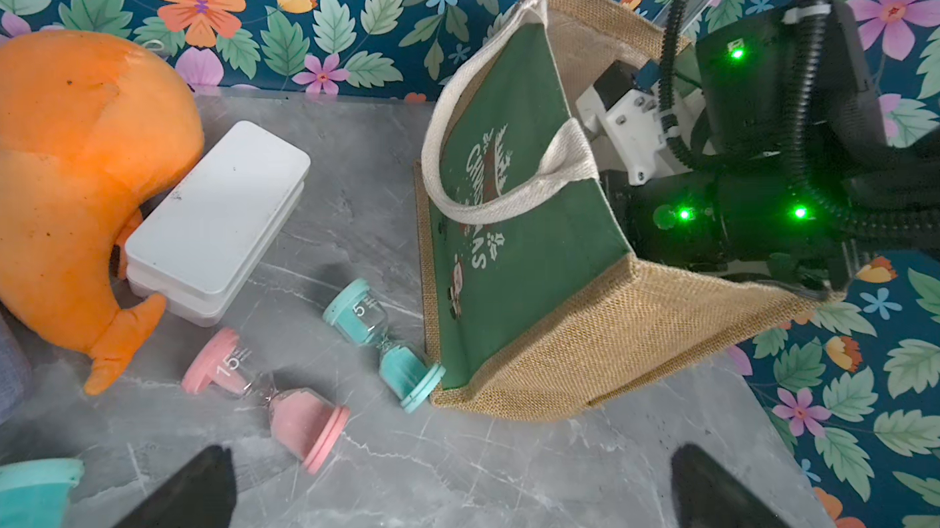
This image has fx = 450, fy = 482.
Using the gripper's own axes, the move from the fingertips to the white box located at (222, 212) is 169 mm to the left, 56 mm down and 224 mm forward.
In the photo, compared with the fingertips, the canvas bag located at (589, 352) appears higher.
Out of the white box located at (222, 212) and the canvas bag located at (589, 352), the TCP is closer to the canvas bag.
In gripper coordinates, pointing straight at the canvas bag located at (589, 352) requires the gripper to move down.
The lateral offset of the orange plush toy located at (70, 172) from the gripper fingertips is 238 mm to the left.
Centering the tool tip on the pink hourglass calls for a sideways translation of 136 mm to the left.
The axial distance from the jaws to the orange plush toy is 193 mm.
